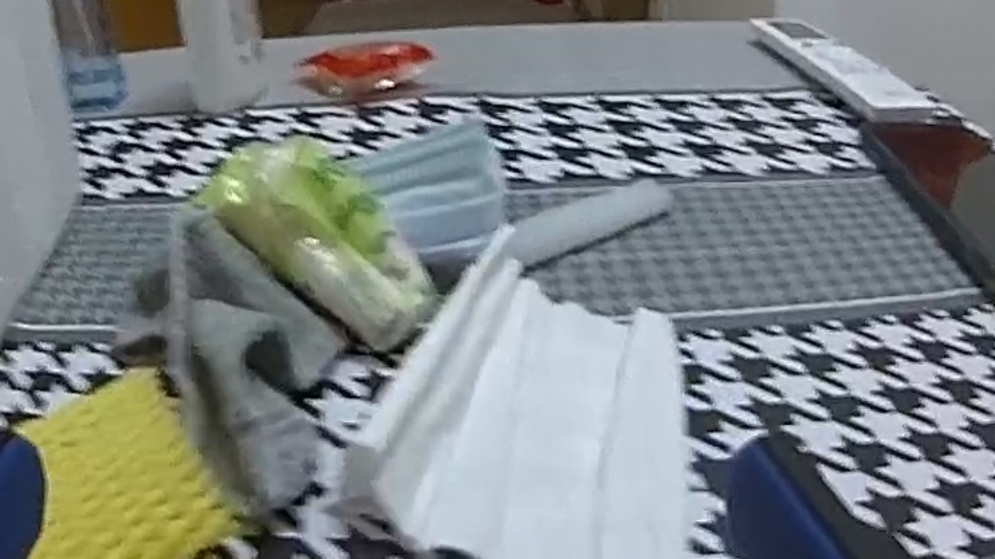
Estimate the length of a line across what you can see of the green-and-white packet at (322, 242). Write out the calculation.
Actual span ~ 4.3 cm
Endpoints: (286, 285), (369, 190)
Apparent span = sqrt((369 - 286)**2 + (285 - 190)**2) = 126 px
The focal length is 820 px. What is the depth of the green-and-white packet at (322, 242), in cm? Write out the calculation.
Distance = focal length * actual span / apparent span = 820 * 4.3 / 126 = 28.0 cm
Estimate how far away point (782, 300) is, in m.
0.281
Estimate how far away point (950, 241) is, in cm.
29.3
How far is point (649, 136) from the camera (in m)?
0.427
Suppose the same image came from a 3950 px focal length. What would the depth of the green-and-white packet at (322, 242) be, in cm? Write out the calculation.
Distance = focal length * actual span / apparent span = 3950 * 4.3 / 126 = 134.8 cm
